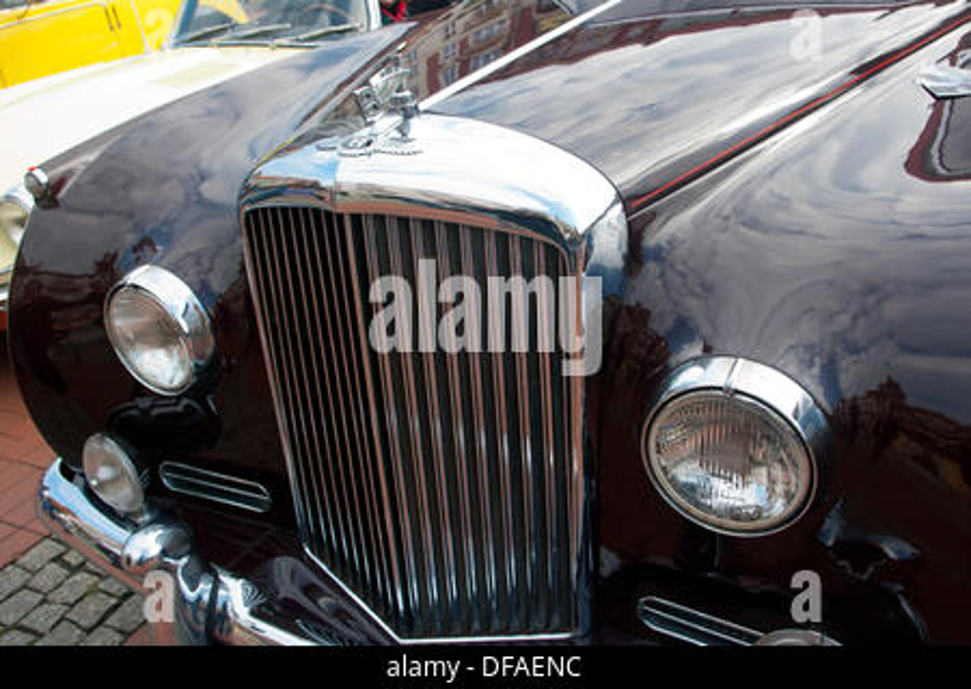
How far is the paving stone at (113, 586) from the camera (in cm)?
261.7
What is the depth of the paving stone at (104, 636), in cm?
242.6
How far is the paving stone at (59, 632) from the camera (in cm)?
243.8
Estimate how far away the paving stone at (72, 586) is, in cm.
263.3
